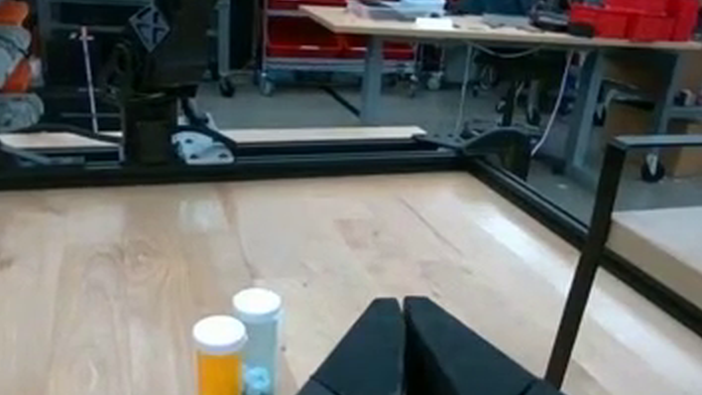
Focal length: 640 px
depth reading for point (125, 312) (millimeters): 433
point (254, 263) depth estimate (millimeters): 516
point (697, 288) depth (millimeters): 235
